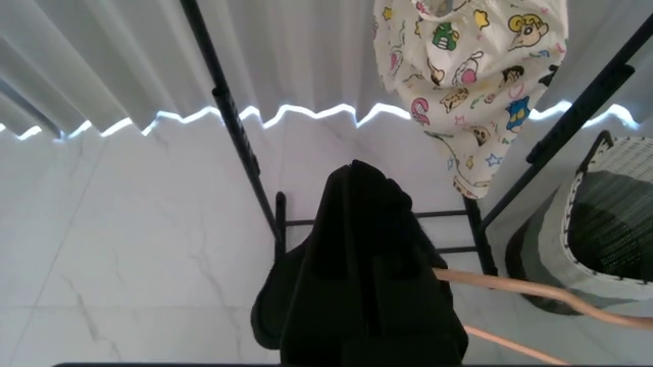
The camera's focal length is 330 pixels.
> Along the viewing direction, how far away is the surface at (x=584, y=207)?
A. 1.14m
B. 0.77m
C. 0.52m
A
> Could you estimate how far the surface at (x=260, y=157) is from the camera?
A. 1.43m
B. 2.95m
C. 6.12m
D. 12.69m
A
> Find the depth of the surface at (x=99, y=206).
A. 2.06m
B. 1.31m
B
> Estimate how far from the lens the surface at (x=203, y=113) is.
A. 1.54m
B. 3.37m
A
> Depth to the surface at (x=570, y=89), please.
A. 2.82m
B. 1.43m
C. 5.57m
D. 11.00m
B
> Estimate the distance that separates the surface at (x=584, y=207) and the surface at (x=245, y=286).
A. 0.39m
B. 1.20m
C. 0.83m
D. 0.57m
B
